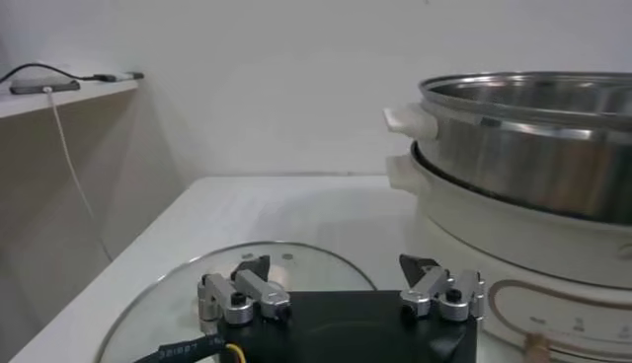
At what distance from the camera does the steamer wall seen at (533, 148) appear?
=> 22.1 centimeters
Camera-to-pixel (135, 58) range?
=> 62.6 centimeters
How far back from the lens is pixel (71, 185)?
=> 74.0 centimeters
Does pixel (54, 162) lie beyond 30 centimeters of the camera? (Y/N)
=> Y
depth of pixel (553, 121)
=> 20.8 centimeters
